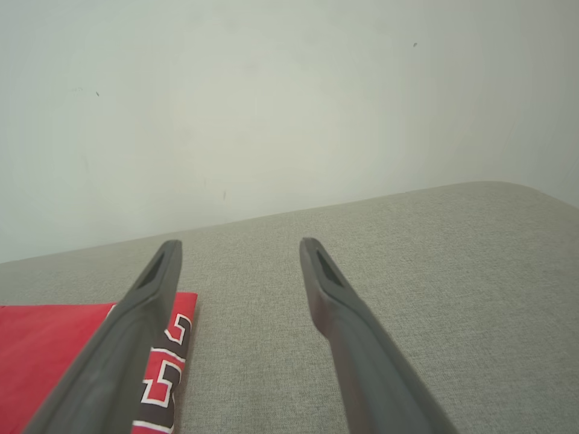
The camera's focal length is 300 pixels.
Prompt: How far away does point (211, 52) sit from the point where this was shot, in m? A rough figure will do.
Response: 0.52 metres.

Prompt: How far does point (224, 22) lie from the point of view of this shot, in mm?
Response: 501 millimetres.

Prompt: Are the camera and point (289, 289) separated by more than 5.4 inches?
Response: Yes.

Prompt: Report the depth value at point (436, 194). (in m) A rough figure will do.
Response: 0.45 metres.

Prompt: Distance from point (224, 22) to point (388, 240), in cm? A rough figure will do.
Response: 45 centimetres.

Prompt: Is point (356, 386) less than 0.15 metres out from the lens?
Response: Yes.

